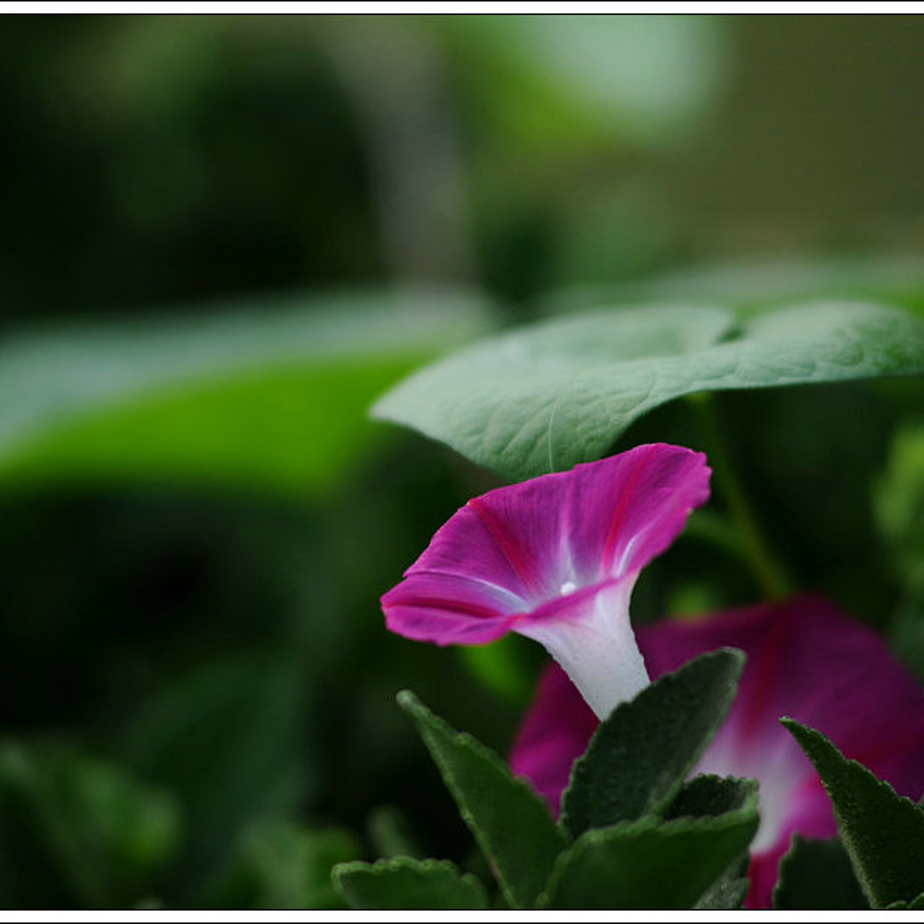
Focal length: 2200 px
Give me the width of the green stem located at [739, 507], please. Use centimetres. Tell me briefly.
The green stem located at [739, 507] measures 0.3 cm across.
For the green stem located at [739, 507] and the fuzzy green leaf located at [640, 374], whose distance to the camera is larger? Answer in a sentence.
Out of the green stem located at [739, 507] and the fuzzy green leaf located at [640, 374], the one further from the camera is the green stem.
